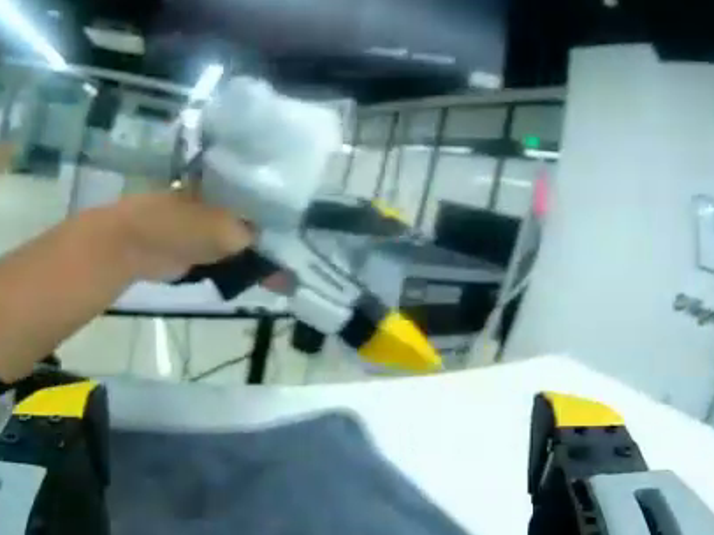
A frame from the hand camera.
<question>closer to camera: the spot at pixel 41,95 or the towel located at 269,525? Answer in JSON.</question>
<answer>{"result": "towel located at 269,525"}</answer>
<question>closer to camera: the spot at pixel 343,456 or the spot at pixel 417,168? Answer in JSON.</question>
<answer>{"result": "spot at pixel 343,456"}</answer>
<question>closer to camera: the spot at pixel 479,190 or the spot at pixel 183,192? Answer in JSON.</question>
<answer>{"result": "spot at pixel 183,192"}</answer>
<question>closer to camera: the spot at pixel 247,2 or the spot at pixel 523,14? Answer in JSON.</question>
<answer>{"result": "spot at pixel 247,2"}</answer>
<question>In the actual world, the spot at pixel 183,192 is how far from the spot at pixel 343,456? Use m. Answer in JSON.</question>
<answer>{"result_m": 0.32}</answer>
